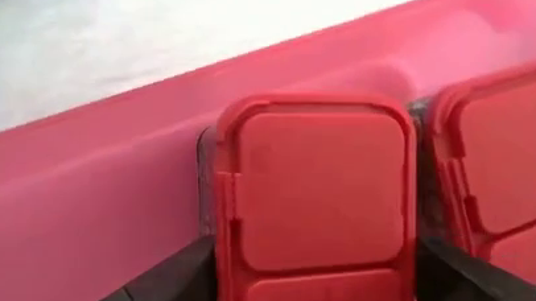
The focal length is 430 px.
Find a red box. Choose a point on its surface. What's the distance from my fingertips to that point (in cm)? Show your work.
Where the fingertips would meet: pixel (322, 257), depth ≈ 11.0 cm
Red box: pixel (314, 252), depth ≈ 10.2 cm
Ahead = object depth - fingertip depth = 10.2 - 11.0 = -0.8 cm
Right of the fingertips ≈ -0.2 cm
Down from the fingertips ≈ -0.2 cm
Distance = √(ahead² + right² + down²) = √((-0.8)² + (-0.2)² + (-0.2)²) = 0.8 cm
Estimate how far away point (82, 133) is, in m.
0.17
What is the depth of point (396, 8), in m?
0.20
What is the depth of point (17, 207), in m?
0.17
